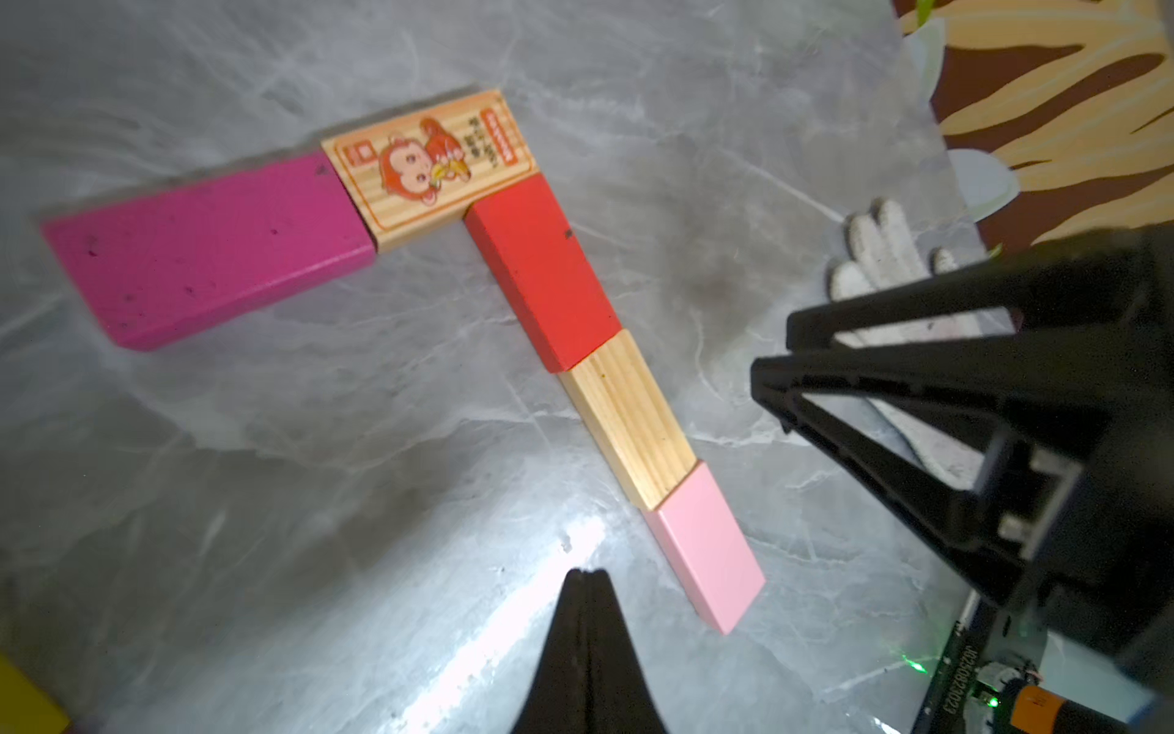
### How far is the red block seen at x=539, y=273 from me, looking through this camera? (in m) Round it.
Roughly 0.14 metres.

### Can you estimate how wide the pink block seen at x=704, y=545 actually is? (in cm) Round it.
It's about 3 centimetres across.

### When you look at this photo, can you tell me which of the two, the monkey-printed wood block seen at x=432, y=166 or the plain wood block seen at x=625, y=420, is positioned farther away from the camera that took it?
That would be the plain wood block.

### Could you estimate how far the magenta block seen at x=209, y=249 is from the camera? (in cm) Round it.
Around 10 centimetres.

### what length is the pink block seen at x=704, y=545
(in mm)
I'd say 60 millimetres.

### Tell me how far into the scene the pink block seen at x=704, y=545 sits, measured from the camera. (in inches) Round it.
About 6 inches.

